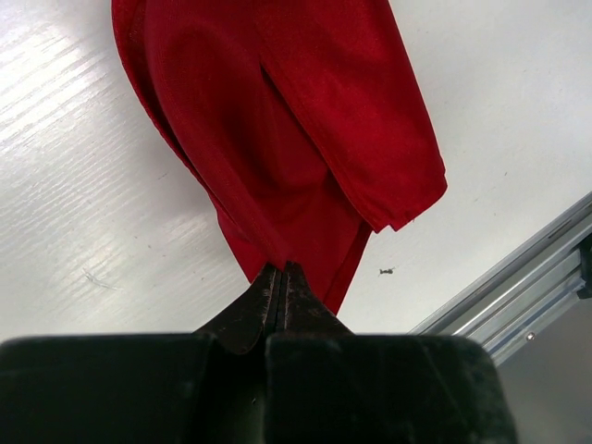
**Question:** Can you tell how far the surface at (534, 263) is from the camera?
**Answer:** approx. 32.9 centimetres

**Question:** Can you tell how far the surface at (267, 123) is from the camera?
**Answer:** approx. 16.9 centimetres

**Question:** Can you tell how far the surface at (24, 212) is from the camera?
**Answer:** approx. 16.0 centimetres

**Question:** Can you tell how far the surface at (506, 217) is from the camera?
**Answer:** approx. 28.8 centimetres

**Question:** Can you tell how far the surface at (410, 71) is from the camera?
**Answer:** approx. 18.6 centimetres

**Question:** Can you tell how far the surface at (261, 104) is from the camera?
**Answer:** approx. 16.5 centimetres

